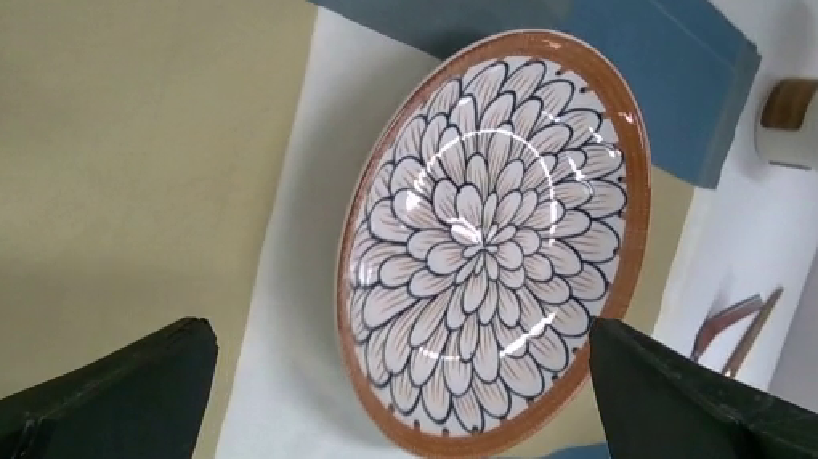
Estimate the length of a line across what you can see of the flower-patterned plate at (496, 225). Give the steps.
Physical size ≈ 19.6 cm
Edge pixels: (394, 440), (590, 48)
Size in pixels = √((590 - 394)² + (440 - 48)²) = 438 px
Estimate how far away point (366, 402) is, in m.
0.256
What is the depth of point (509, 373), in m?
0.343
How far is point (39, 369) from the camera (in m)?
0.205
